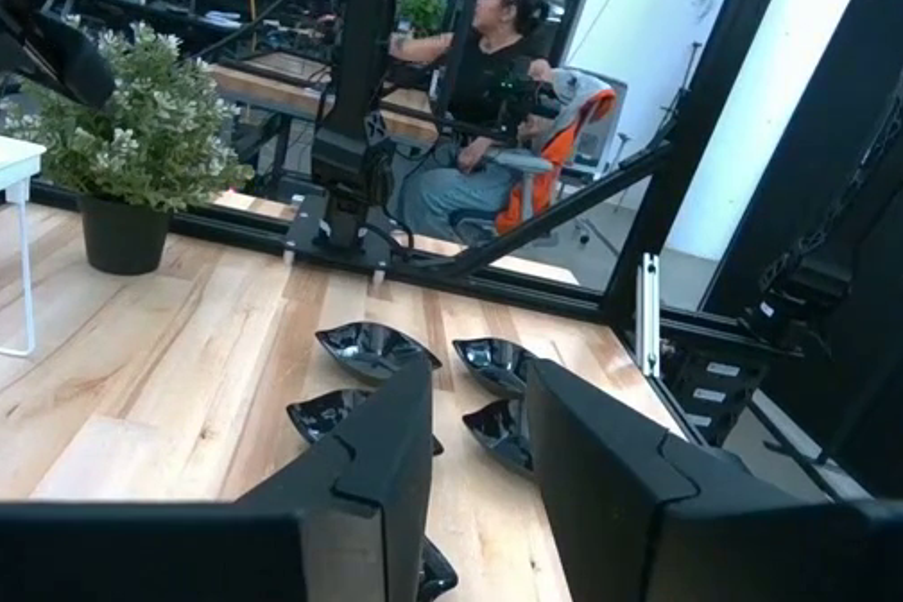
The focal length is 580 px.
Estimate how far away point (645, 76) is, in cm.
326.7
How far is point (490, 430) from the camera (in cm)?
44.7
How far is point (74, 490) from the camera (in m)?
0.329
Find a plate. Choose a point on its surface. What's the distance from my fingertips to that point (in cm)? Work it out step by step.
Where the fingertips would meet: pixel (484, 390), depth ≈ 11.0 cm
Plate: pixel (368, 346), depth ≈ 51.2 cm
Ahead = object depth - fingertip depth = 51.2 - 11.0 = 40.2 cm
Right of the fingertips ≈ -6.5 cm
Down from the fingertips ≈ 3.1 cm
Distance = sqrt(ahead^2 + right^2 + down^2) = sqrt(40.2^2 + (-6.5)^2 + 3.1^2) = 40.8 cm
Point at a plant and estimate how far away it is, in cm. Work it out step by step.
Pixel: (137, 154)
Edge pixels: (57, 184), (212, 80)
Size in pixels = sqrt((212 - 57)^2 + (184 - 80)^2) = 187 px
True size ≈ 15.6 cm
Distance from the camera = focal length * true size / size in pixels = 580 * 15.6 / 187 = 48.4 cm
